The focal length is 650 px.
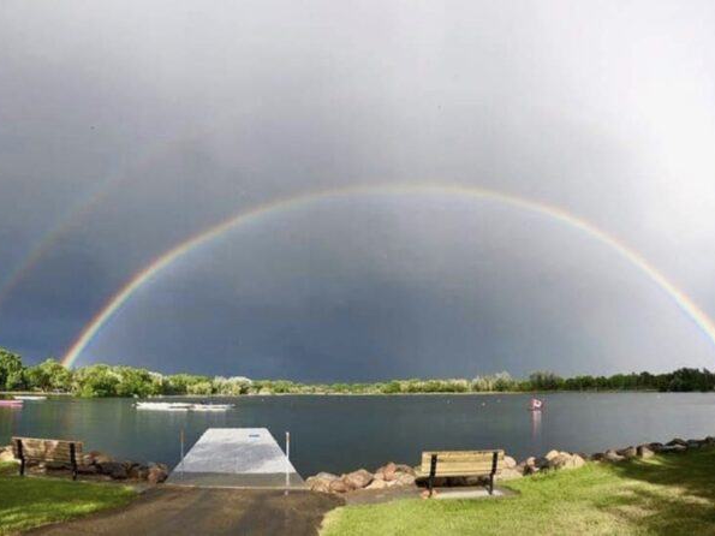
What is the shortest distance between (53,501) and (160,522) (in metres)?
2.89

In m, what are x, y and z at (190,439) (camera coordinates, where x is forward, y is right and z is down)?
(52.60, -13.41, 13.76)

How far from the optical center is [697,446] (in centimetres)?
2098

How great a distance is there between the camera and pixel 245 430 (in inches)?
1484

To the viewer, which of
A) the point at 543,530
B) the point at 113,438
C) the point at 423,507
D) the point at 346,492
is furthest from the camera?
the point at 113,438

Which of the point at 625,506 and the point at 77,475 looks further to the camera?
the point at 77,475

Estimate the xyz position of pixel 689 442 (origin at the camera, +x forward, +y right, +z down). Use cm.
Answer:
(2237, 1149, 605)

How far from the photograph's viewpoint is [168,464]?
33756 mm

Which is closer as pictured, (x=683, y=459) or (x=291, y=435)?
(x=683, y=459)

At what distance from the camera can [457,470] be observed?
15.2m

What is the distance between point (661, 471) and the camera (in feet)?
53.5

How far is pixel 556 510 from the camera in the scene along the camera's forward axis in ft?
41.2

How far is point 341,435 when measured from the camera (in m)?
60.8

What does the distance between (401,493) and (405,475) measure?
2.23 metres

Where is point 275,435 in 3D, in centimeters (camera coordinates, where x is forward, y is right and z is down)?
(5997, -749, 1539)

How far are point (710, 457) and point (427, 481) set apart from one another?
8.27 meters

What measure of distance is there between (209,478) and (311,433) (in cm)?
4721

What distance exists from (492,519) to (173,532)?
5.76 meters

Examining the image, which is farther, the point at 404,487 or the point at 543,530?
the point at 404,487

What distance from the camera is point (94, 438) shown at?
5603cm

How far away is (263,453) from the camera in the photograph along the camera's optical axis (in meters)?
26.3

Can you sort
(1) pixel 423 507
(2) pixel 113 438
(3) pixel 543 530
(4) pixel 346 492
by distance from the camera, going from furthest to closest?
(2) pixel 113 438 > (4) pixel 346 492 > (1) pixel 423 507 > (3) pixel 543 530

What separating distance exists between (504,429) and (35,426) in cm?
4958
